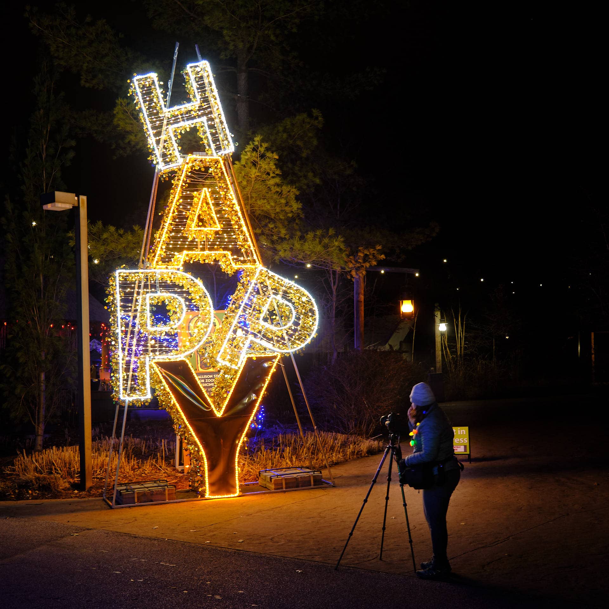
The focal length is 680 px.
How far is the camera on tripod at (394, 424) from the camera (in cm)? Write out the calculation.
Edges: (380, 423), (408, 423)
True size: about 24.3 cm
Size in the image = 408 - 380 = 28 px
Distance = focal length * true size / size in the image = 680 * 24.3 / 28 = 590.1 cm
